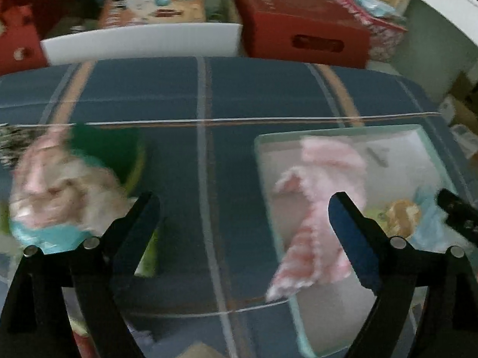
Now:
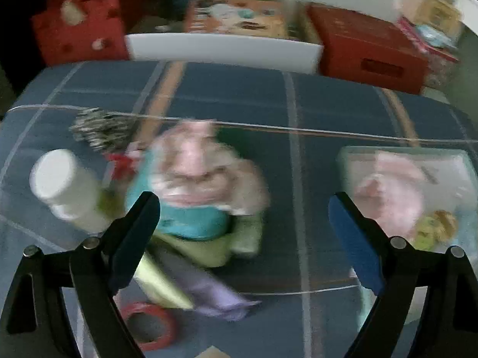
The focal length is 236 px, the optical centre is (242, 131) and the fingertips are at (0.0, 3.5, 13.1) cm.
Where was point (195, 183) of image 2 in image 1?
[47, 201]
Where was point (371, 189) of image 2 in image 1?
[292, 184]
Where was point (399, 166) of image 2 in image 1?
[333, 152]
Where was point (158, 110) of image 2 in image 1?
[62, 117]
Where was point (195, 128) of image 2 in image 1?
[48, 137]
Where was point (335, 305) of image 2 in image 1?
[260, 326]
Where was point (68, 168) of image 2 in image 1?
out of view
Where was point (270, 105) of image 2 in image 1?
[179, 96]
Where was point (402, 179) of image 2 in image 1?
[333, 169]
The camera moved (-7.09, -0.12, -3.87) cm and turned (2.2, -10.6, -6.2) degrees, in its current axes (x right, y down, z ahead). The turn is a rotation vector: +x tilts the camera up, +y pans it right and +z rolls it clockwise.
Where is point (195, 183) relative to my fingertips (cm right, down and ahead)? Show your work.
In image 1: (47, 201)
Lens distortion: too large to triangulate
Depth ≈ 15.4 cm
Right of the camera ≈ -3.2 cm
Down from the camera ≈ 3.5 cm
From the fingertips = (right, down, depth) − fingertips = (-3.2, 3.5, 15.4) − (0.0, 3.5, 13.1) = (-3.2, 0.0, 2.3) cm
Between the fingers? no
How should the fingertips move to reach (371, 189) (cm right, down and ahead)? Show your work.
In image 1: (292, 184)
Lens distortion: too large to triangulate
Depth ≈ 24.8 cm
Right of the camera ≈ 15.6 cm
Down from the camera ≈ 7.0 cm
From the fingertips = (right, down, depth) − fingertips = (15.6, 7.0, 24.8) − (0.0, 3.5, 13.1) = (15.6, 3.5, 11.7) cm
Between the fingers? no
